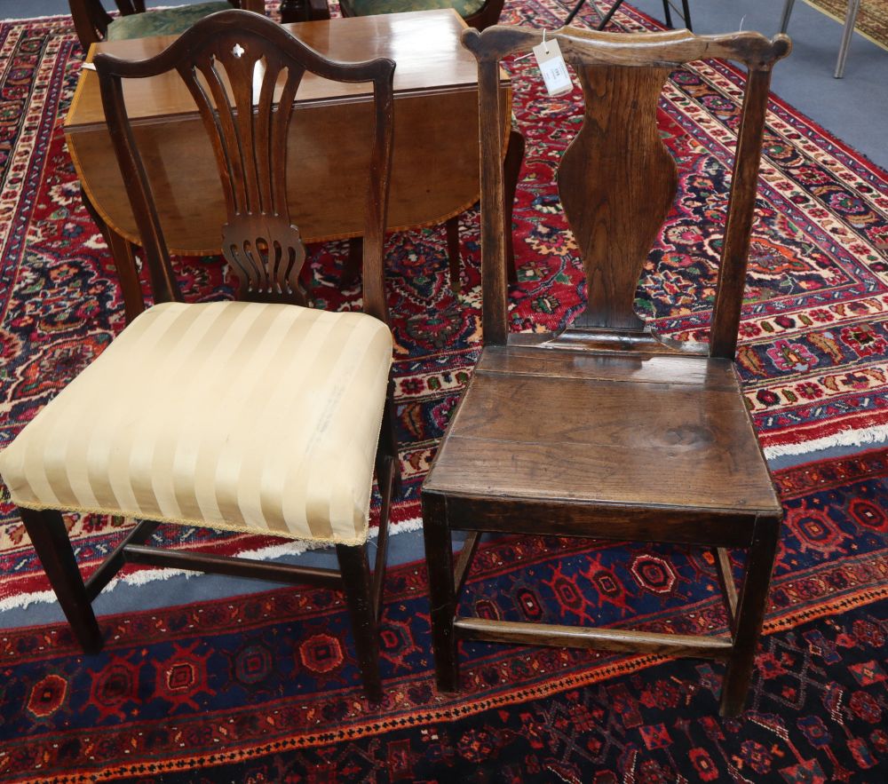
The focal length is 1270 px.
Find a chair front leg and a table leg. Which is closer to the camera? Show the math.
Chair front leg: pixel (750, 616), depth ~ 183.5 cm
Table leg: pixel (121, 262), depth ~ 264.4 cm
Compare the depths: 183.5 < 264.4
Closer: chair front leg
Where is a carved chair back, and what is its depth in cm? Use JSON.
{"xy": [622, 172], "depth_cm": 192.7}
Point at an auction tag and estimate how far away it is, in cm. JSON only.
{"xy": [552, 67], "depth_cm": 184.9}
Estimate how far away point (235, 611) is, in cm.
221.8
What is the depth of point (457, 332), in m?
2.87
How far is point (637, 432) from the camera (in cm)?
187.5
